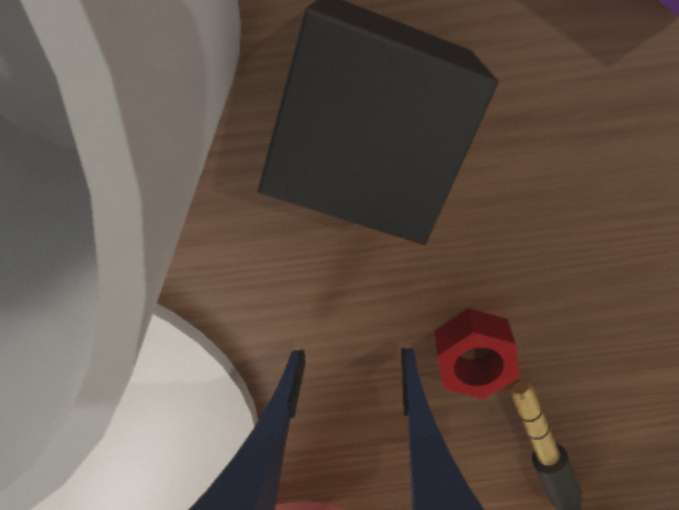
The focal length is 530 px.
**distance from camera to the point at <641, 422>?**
Roughly 0.149m.

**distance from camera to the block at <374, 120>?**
Roughly 0.080m.

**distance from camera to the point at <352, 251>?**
Roughly 0.127m.

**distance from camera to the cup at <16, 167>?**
Roughly 0.106m.

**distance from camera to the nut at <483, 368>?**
Roughly 0.137m.

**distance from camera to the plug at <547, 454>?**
Roughly 0.146m.

